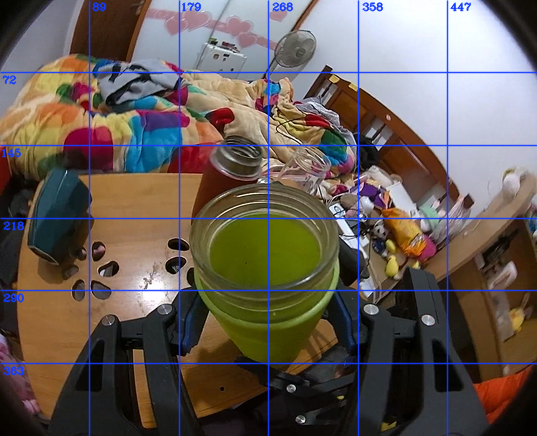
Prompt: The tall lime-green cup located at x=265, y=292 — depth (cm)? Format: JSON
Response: {"result_cm": 6.5}

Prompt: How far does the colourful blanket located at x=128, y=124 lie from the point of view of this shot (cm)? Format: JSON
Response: {"result_cm": 36.7}

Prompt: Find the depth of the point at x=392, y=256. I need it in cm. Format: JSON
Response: {"result_cm": 77.3}

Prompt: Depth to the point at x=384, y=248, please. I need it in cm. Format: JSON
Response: {"result_cm": 81.0}

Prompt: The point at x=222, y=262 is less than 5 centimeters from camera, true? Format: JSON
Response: {"result": false}

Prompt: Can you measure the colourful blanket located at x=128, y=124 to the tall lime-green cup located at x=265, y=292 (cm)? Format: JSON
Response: {"result_cm": 51.0}

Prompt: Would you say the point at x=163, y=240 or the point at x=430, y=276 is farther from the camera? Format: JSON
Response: {"result": "point at x=163, y=240"}

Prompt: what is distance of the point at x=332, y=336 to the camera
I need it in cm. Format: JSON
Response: {"result_cm": 24.4}

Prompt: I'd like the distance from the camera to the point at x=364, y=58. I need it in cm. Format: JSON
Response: {"result_cm": 108.8}

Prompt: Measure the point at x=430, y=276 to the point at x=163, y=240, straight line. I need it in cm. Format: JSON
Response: {"result_cm": 27.8}

